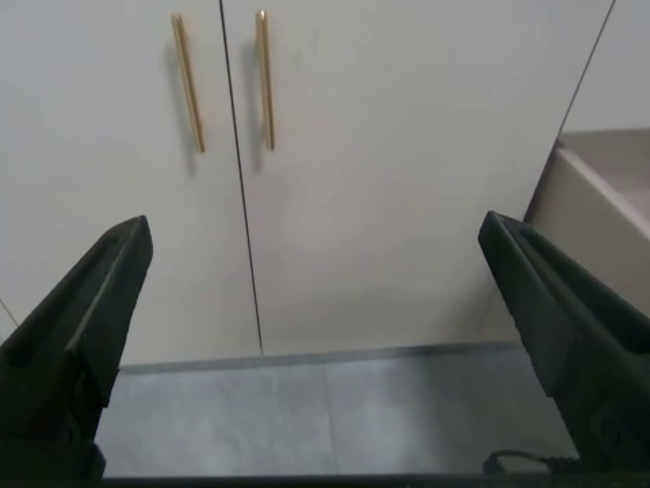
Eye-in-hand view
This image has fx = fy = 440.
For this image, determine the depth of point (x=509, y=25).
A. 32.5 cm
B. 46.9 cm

B.

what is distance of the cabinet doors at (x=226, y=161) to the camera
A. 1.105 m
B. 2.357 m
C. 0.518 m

C.

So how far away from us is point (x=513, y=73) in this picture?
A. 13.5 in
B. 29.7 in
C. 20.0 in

C.

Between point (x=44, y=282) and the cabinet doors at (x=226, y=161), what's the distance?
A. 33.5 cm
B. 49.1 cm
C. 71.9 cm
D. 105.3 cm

A.

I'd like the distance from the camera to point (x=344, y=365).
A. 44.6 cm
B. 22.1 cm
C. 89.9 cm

C.

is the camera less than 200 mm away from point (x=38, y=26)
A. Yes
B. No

B.

